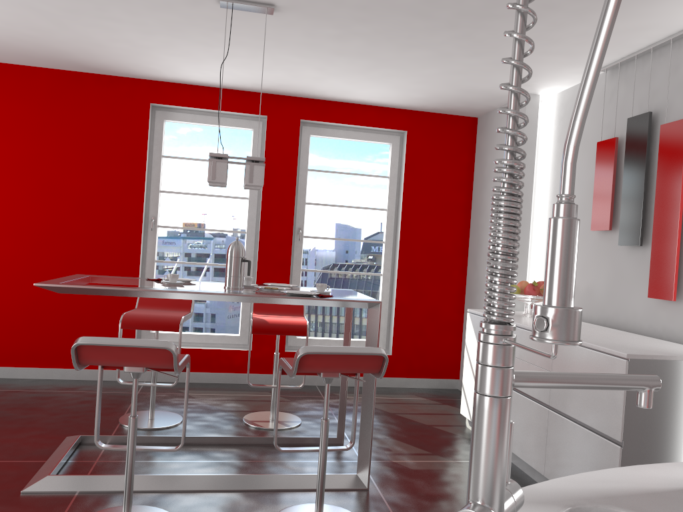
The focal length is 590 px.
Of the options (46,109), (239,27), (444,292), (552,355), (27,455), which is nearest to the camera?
(552,355)

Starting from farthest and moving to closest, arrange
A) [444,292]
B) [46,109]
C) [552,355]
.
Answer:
1. [444,292]
2. [46,109]
3. [552,355]

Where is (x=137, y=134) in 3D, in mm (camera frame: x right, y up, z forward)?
(-1752, 1043, 5070)

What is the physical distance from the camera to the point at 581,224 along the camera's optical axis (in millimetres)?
4218

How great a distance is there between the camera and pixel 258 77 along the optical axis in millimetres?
4789

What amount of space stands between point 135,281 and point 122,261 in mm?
1858

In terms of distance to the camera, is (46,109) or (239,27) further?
(46,109)

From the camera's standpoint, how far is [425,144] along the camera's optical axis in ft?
18.2

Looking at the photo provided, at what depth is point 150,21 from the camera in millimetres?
3704

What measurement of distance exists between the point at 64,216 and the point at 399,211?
2.95 m

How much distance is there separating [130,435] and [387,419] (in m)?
2.36

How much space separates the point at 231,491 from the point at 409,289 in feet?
9.71

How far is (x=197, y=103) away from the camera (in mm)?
5158

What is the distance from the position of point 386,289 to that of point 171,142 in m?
2.37

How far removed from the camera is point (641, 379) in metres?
0.68

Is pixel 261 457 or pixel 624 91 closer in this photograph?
pixel 261 457

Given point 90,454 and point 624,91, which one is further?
point 624,91

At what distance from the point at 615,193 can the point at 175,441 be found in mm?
3216

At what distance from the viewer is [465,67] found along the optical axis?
4166 millimetres

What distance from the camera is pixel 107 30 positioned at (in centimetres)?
392

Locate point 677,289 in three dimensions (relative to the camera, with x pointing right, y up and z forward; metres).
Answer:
(1.86, -0.19, 3.28)

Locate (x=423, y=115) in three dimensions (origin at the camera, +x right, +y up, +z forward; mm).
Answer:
(765, 1314, 5537)

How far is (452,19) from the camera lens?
3339mm
